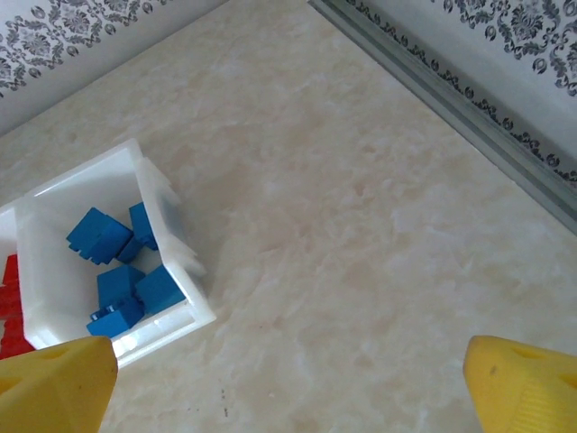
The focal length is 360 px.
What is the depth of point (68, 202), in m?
0.35
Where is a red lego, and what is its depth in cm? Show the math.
Position in the image: (11, 272)
Edges: (10, 255), (10, 282)
Apparent size = 282 - 255 = 27 px
Real size ≈ 2.9 cm
Distance = focal length × real size / apparent size = 360 × 2.9 / 27 = 38.7 cm
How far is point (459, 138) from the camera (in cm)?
35.2
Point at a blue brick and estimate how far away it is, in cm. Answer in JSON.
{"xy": [117, 283], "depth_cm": 32.4}
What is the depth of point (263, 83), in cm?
44.1
